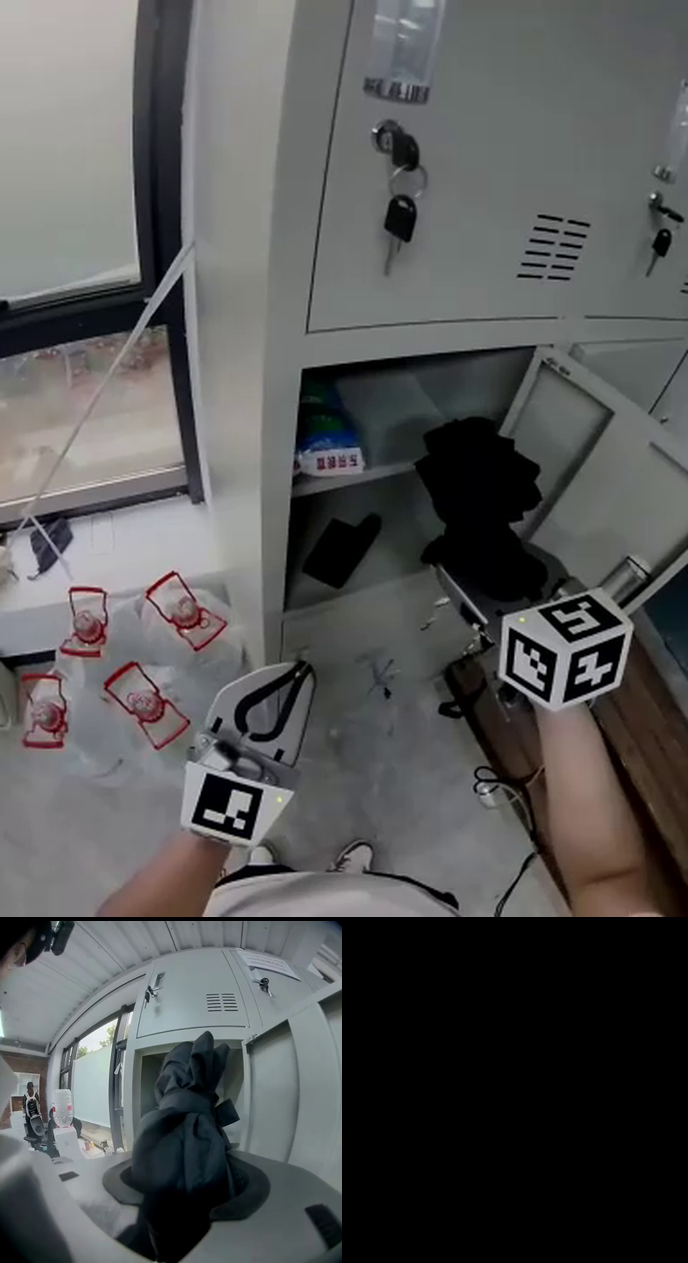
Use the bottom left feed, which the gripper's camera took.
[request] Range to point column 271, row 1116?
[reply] 100mm.
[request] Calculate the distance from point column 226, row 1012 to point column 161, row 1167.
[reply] 273mm.
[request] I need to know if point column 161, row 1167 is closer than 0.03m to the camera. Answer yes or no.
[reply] No.
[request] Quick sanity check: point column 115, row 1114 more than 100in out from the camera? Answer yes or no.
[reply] No.
